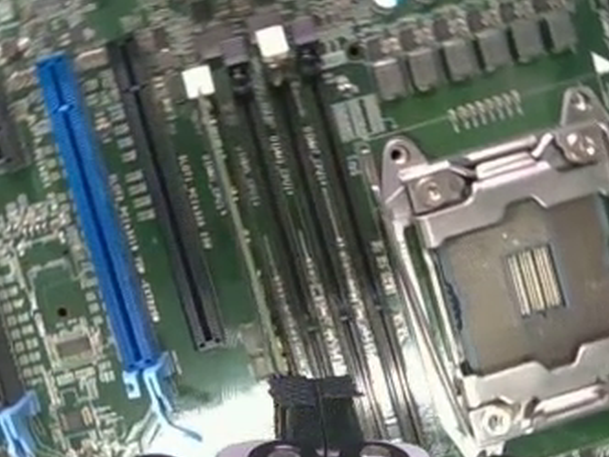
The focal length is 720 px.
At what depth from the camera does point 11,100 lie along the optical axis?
204mm

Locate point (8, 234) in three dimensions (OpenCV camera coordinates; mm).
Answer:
(-86, 1, 208)

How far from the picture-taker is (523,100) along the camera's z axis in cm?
21.3

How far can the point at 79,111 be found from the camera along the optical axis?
0.651 ft

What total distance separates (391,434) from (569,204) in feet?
0.28

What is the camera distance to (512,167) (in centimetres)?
20.9

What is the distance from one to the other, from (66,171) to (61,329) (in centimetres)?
4.7

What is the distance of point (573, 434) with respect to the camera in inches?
8.86

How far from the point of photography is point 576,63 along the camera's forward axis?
8.40 inches

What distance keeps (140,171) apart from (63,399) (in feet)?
0.23

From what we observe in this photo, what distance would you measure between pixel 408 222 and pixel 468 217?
0.057 ft

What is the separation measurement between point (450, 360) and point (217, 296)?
0.07m

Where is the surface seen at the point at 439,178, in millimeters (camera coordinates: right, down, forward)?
(39, -14, 208)

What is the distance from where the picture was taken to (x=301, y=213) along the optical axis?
0.21m

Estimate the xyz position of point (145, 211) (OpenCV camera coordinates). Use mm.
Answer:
(-46, -5, 209)

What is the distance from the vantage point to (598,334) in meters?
0.22

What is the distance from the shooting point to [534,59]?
213 mm

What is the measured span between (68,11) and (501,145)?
0.432 ft
